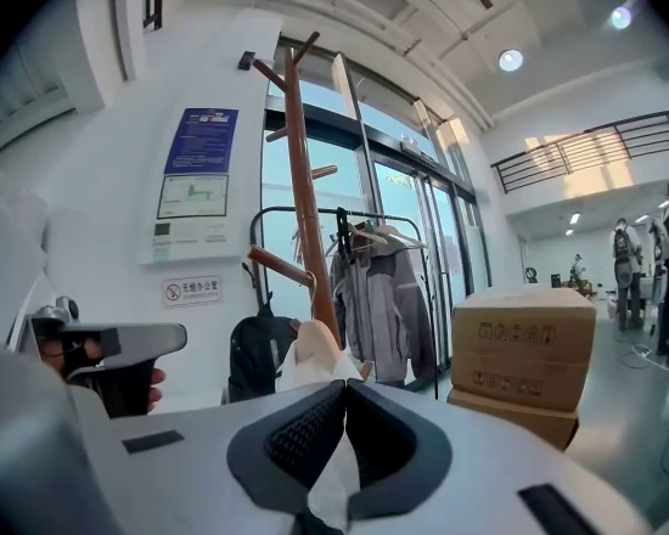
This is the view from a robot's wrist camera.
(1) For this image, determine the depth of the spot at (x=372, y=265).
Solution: Depth: 908 mm.
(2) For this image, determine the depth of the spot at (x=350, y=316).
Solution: Depth: 1002 mm.
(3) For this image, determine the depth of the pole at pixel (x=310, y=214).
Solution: Depth: 263 mm.
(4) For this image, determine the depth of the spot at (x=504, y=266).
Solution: Depth: 2534 mm.
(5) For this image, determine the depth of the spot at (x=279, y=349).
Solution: Depth: 628 mm.
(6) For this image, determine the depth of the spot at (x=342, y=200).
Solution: Depth: 1480 mm.
